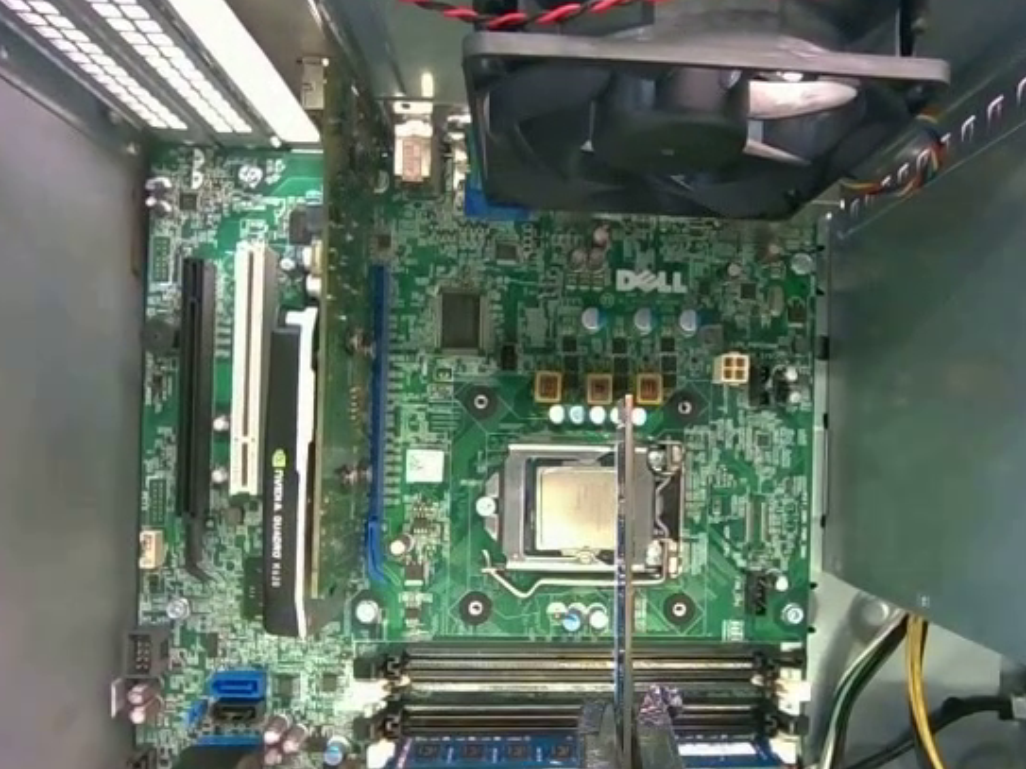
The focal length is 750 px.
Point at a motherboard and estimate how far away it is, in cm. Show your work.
Location: (401, 367)
Endpoints: (142, 450), (809, 492)
Size in pixels = √((809 - 142)² + (492 - 450)²) = 668 px
Physical size ≈ 24.3 cm
Depth = focal length × physical size / size in pixels = 750 × 24.3 / 668 = 27.3 cm
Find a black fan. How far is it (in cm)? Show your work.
Location: (724, 125)
Endpoints: (476, 121), (904, 127)
Size in pixels = √((904 - 476)² + (127 - 121)²) = 428 px
Physical size ≈ 9.6 cm
Depth = focal length × physical size / size in pixels = 750 × 9.6 / 428 = 16.8 cm
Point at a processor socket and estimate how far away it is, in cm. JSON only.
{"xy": [552, 522], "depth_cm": 27.0}
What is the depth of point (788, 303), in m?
0.282
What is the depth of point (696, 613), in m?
0.280
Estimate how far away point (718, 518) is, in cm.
28.0
